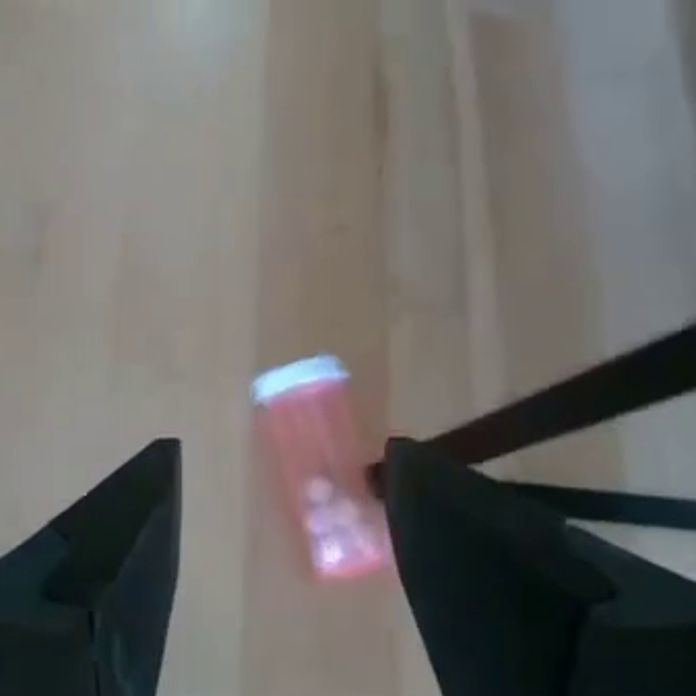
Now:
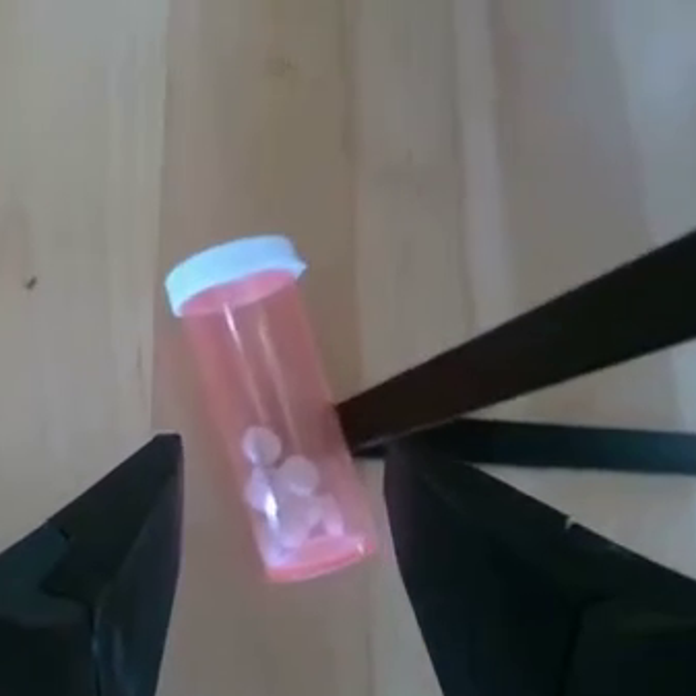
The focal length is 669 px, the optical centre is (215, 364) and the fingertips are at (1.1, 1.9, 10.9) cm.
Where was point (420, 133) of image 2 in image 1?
[435, 267]
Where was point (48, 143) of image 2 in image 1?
[180, 289]
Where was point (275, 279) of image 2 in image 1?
[328, 384]
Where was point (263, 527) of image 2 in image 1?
[318, 545]
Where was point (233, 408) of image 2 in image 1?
[299, 466]
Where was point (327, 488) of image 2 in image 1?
[363, 522]
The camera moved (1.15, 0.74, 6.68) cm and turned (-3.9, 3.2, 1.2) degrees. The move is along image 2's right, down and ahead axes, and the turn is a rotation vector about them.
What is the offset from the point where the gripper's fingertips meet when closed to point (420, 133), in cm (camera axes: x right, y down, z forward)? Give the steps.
Same point in image 1: (435, 267)
Lens distortion: small
With the camera's turn undone = (435, 267) rotated by (3.9, -3.2, -1.2) degrees = (394, 218)
Disparity in y = 218 - 133 = 85 px
Pixels from centre = 218 - 364 = -146 px
Depth = (focal length * move down - pixels from centre * move ahead) / disparity = (669 * 0.74 - (-146) * 6.68) / 85 = (495.06 - (-975.28)) / 85 = 1470.34 / 85 = 17.3 cm
Right of the camera = (x - centre x) * depth / focal length = (420 - 215) * 17.3 / 669 = 5.3 cm
Down from the camera = (y - centre y) * depth / focal length = (133 - 364) * 17.3 / 669 = -6.0 cm
From the fingertips = (right, down, depth) - fingertips = (5.3, -6.0, 17.3) - (1.1, 1.9, 10.9) = (4.2, -7.9, 6.4) cm
If I closed now, would that point be between the fingertips? no
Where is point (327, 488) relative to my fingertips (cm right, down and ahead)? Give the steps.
Same point in image 1: (363, 522)
Lens distortion: small, but the parallax is too slight for a reliable depth
Depth ≈ 13.0 cm
Right of the camera = (x - centre x) * depth / focal length = (327 - 215) * 13.0 / 669 = 2.2 cm
Down from the camera = (y - centre y) * depth / focal length = (488 - 364) * 13.0 / 669 = 2.4 cm
From the fingertips = (right, down, depth) - fingertips = (2.2, 2.4, 13.0) - (1.1, 1.9, 10.9) = (1.1, 0.5, 2.1) cm
If I closed now, would that point be between the fingertips? no
